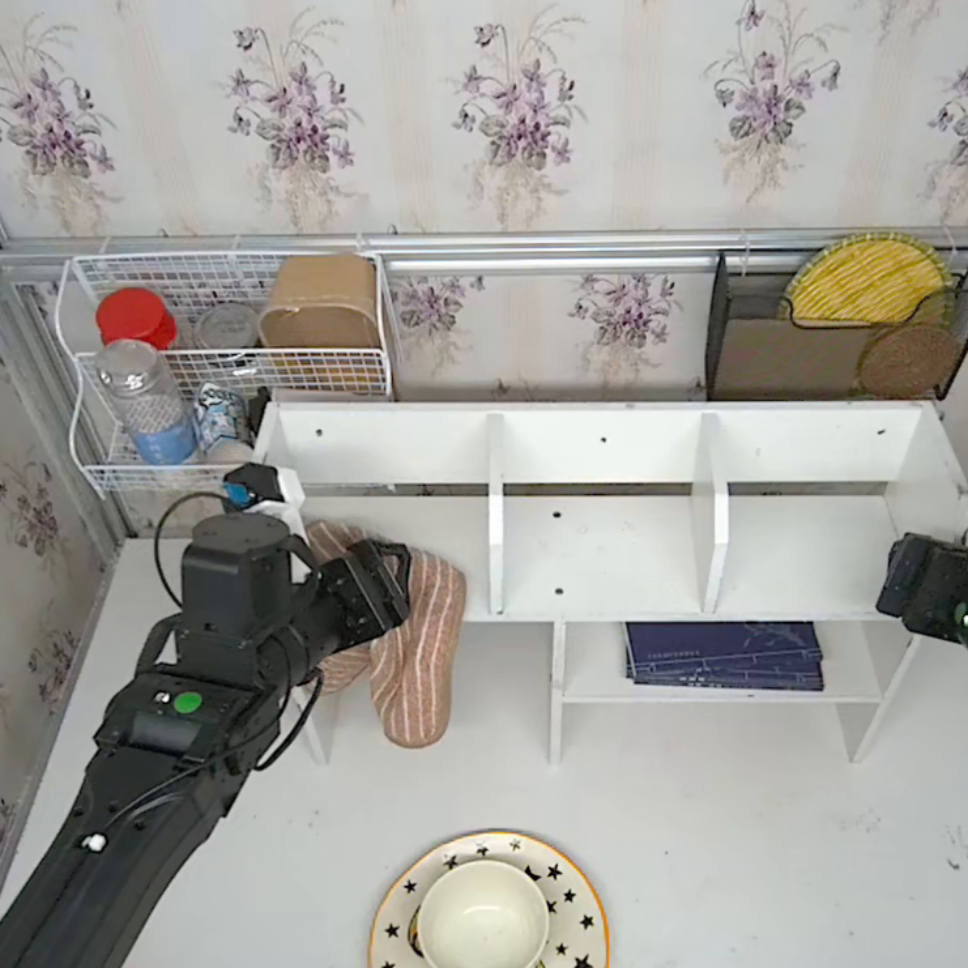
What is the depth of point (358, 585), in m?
0.667
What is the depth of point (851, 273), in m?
0.957
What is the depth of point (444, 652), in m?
0.799
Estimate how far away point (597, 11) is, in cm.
83.4
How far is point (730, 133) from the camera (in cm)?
91.5
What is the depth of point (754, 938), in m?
0.893
